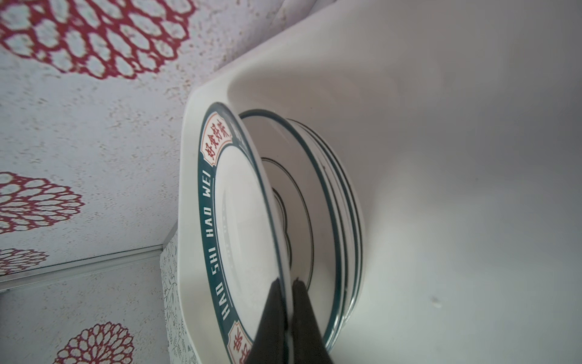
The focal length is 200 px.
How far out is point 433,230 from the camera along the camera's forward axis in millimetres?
114

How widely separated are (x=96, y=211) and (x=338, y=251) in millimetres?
516

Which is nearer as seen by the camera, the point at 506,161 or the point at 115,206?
the point at 506,161

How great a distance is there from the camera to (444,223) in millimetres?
111

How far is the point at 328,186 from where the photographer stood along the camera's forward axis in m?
0.116

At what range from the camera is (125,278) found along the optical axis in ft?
2.172

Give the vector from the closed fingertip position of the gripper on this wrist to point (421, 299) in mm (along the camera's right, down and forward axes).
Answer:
(77, 15, 24)

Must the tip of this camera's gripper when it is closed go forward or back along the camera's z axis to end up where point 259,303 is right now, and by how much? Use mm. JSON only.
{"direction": "forward", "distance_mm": 71}

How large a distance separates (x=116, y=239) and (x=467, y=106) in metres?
0.753

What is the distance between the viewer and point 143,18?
7.18 inches

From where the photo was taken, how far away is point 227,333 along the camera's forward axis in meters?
0.187

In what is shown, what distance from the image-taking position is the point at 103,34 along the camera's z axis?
18.3 centimetres

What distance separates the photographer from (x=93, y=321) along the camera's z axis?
0.582 metres

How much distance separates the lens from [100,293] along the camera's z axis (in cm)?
61.5

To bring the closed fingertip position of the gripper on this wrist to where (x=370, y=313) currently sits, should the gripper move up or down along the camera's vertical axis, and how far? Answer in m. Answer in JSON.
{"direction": "down", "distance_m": 0.037}

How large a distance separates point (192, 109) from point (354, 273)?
21.1cm

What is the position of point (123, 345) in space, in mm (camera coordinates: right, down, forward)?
(-486, 457, 596)

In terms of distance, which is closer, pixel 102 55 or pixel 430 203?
pixel 430 203

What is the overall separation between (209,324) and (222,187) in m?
0.151

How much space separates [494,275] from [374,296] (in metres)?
0.066

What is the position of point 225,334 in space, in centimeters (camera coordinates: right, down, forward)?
(-5.8, 13.5, 18.8)

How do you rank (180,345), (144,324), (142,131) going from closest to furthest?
1. (142,131)
2. (180,345)
3. (144,324)

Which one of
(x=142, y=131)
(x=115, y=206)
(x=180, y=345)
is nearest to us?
(x=142, y=131)

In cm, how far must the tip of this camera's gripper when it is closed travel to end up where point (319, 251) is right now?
3.5

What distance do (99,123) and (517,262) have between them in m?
0.390

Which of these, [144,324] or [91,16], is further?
[144,324]

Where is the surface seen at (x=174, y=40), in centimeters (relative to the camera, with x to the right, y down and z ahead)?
(-11.6, -13.0, 20.6)
